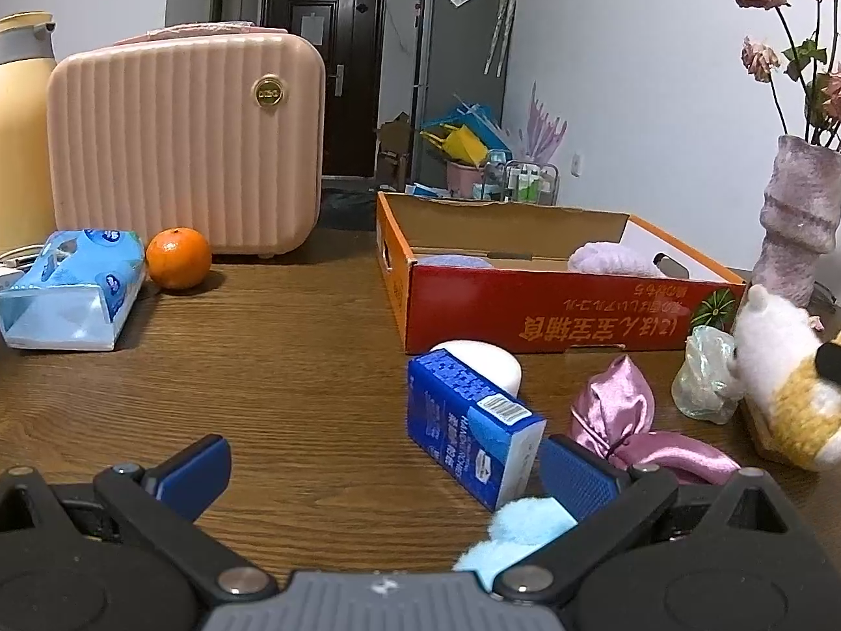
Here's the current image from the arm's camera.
In the comparison between the tissue pack located at (71,292) and the toy located at (793,373), the closer to the camera is the toy.
Judging by eye, the blue carton located at (468,432) is 0.221 m from the camera.
The blue carton located at (468,432) lies at a distance from the toy located at (793,373) of about 0.184 m.
Along the camera's viewing axis, the pink satin scrunchie located at (624,419) is 0.227 m out.
Along the camera's viewing axis, the box located at (546,321) is 0.355 m out.
